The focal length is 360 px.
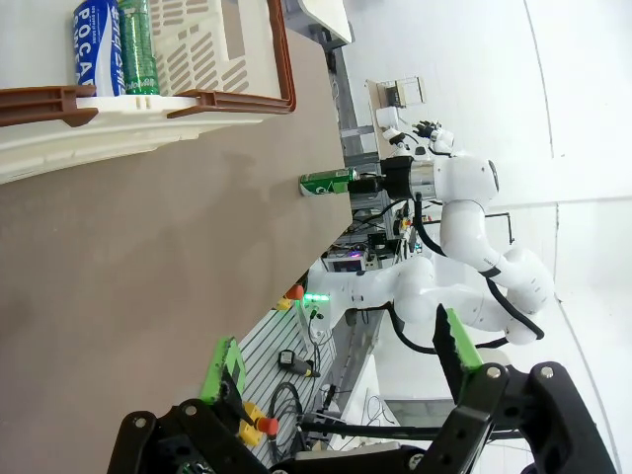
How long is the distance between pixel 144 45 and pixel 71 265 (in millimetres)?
252

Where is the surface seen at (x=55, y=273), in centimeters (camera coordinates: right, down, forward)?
(-25.3, 2.9, 28.1)

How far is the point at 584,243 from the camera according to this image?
3577 mm

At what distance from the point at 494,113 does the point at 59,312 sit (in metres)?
4.372

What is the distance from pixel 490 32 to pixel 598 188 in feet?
7.397

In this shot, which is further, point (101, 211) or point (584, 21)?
point (584, 21)

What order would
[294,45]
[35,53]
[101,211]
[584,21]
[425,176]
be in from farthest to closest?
[584,21] → [294,45] → [425,176] → [101,211] → [35,53]

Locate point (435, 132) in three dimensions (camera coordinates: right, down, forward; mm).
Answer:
(858, -795, 2410)

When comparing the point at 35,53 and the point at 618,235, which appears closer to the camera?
the point at 35,53

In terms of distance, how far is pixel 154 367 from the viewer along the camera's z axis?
1.281 ft

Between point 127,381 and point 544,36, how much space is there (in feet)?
15.403

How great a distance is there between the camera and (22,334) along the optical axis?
0.238m

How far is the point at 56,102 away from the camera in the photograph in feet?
0.359

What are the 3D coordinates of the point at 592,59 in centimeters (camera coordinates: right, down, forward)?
(321.6, -214.4, 288.5)

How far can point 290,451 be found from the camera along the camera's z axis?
938 mm

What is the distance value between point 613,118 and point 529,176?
1374 millimetres

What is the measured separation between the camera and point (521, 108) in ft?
11.401

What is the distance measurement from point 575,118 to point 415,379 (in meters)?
3.522

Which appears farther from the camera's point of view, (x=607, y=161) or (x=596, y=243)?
(x=596, y=243)

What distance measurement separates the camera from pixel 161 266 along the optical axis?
1.379 feet

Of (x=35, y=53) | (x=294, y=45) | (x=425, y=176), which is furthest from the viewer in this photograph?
(x=294, y=45)

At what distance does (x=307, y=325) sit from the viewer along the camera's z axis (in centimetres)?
107.9

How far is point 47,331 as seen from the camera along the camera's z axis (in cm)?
26.5
